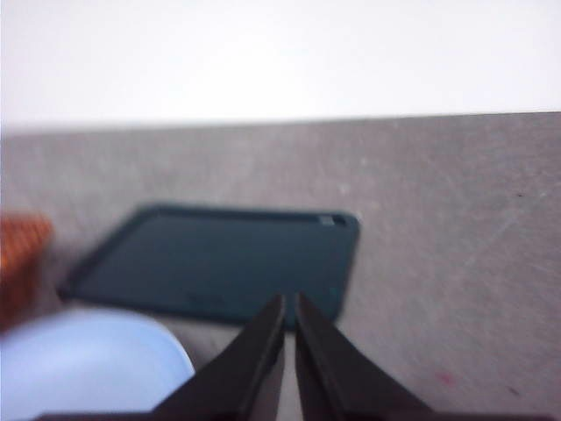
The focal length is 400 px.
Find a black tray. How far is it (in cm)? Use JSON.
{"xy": [219, 263], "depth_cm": 36.8}
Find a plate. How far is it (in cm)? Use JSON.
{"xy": [88, 367], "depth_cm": 28.9}
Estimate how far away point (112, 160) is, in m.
0.666
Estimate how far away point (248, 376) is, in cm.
7.5
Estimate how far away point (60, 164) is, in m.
0.676
